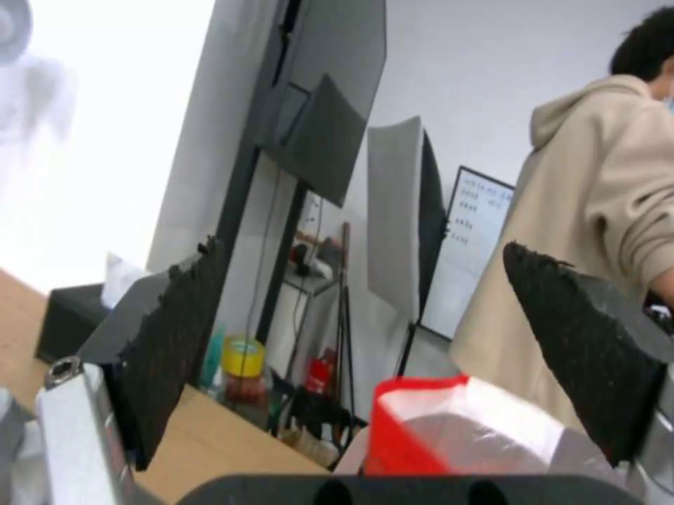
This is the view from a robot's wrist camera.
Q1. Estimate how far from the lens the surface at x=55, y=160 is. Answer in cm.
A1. ~77.4 centimetres

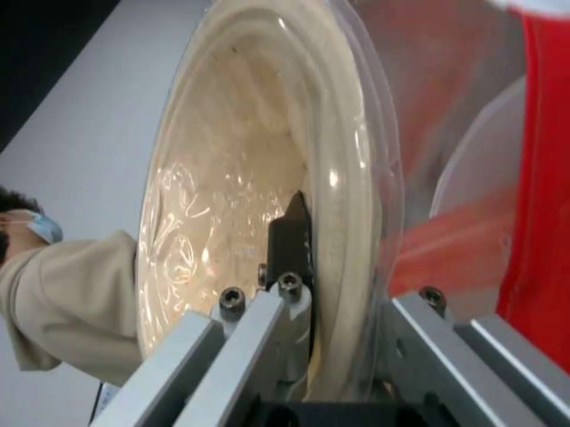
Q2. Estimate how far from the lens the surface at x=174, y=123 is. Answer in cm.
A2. ~20.1 centimetres

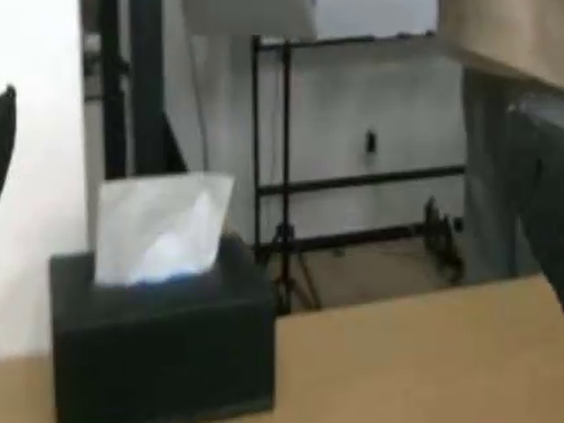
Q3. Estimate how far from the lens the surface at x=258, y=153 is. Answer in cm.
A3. ~285.1 centimetres

